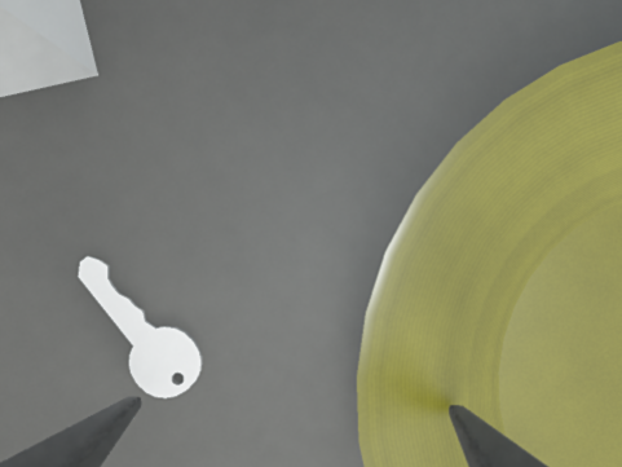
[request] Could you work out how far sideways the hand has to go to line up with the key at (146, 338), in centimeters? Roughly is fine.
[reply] 4 cm to the left to line up with the key at (146, 338).
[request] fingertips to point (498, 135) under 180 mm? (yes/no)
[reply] Yes
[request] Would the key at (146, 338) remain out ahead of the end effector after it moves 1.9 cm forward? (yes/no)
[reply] No
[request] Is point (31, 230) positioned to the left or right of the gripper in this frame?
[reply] That's left.
